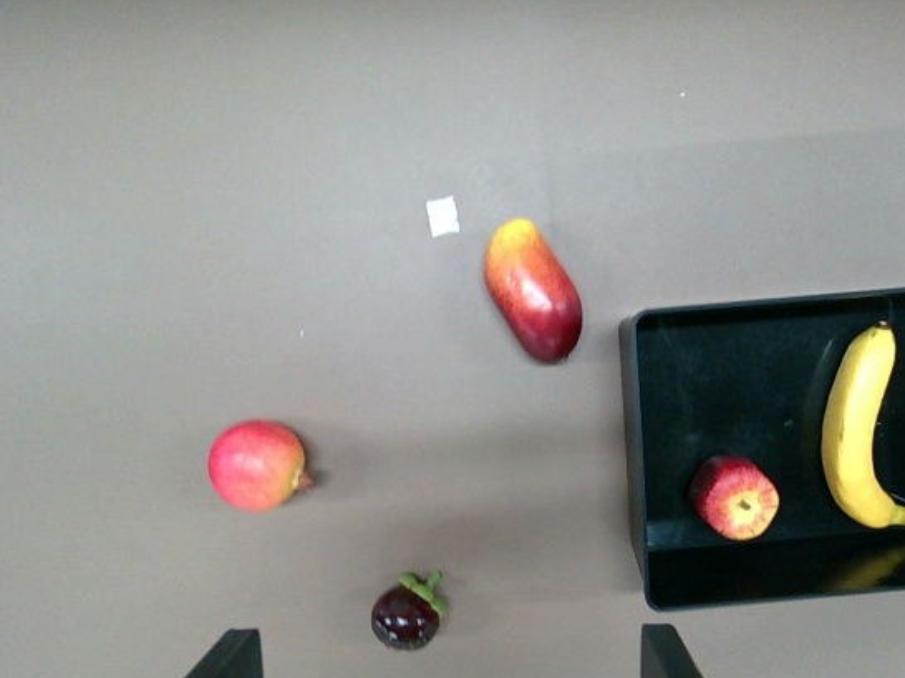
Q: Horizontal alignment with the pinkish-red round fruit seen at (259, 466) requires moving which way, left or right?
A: left
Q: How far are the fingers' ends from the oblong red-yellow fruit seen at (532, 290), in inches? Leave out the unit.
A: 15.1
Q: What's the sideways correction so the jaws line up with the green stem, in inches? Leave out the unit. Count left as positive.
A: 2.6
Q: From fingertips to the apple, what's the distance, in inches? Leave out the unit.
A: 16.9
